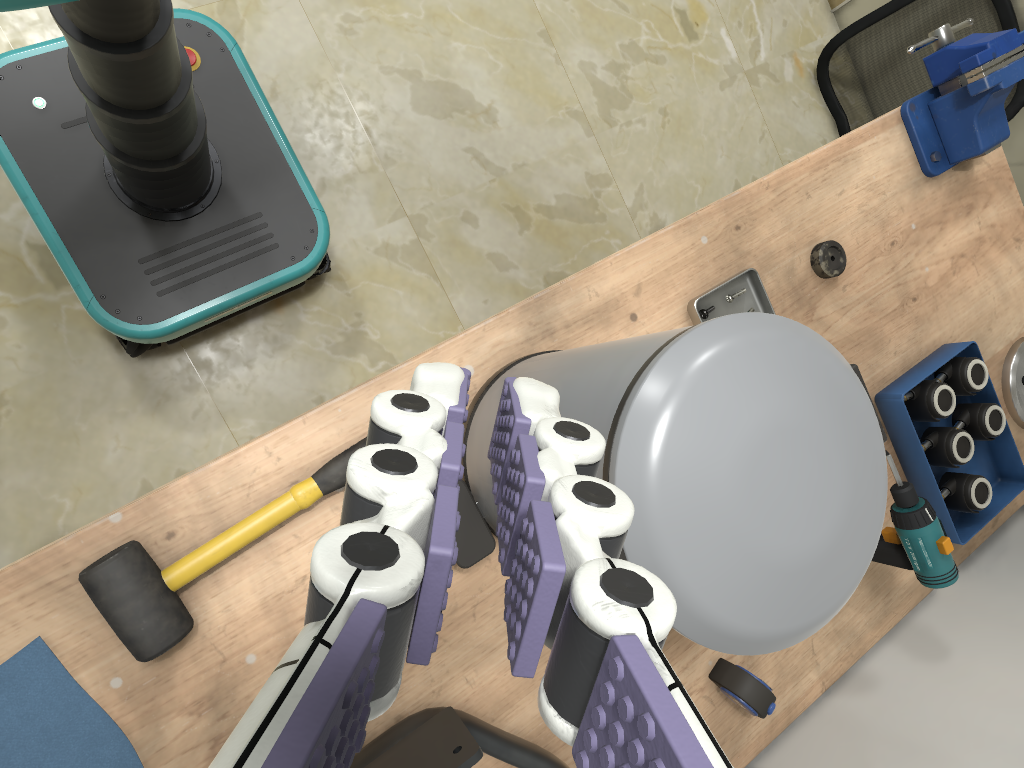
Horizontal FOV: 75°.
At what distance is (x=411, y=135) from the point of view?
167.9cm

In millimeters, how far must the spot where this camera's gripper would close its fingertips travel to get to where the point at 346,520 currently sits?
44

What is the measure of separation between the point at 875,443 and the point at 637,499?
0.681ft

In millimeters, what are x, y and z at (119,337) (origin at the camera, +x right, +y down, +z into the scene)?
(-772, -91, 1320)

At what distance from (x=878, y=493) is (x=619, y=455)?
21.7cm

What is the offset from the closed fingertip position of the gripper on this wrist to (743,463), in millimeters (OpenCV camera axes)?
(162, 39, 300)

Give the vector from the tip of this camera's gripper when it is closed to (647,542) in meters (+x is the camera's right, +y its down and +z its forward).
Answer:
(0.096, 0.090, 0.292)

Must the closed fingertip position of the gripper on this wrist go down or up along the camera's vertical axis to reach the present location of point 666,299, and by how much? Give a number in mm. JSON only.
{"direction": "up", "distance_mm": 126}

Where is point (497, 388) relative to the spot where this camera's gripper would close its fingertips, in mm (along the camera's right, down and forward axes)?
(-9, -9, 593)

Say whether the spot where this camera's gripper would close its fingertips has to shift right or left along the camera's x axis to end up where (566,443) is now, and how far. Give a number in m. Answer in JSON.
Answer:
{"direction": "right", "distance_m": 0.018}

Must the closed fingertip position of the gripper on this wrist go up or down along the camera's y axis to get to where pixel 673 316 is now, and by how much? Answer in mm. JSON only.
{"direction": "up", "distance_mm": 104}

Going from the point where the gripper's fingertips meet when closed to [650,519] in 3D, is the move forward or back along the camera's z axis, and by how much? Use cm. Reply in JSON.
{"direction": "forward", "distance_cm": 29.0}

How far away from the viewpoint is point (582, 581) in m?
0.093

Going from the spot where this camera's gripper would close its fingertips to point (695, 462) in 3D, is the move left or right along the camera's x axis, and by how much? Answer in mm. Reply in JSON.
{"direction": "right", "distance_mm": 128}

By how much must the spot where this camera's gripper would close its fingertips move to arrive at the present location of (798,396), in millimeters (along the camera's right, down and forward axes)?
(209, -5, 323)

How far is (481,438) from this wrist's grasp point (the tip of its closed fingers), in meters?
0.567

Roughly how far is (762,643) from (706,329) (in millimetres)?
225

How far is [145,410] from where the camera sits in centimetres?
143.8

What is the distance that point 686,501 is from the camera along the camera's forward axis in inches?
17.36

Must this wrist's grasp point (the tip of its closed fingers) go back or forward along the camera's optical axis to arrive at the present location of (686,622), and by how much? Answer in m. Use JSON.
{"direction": "forward", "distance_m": 0.307}
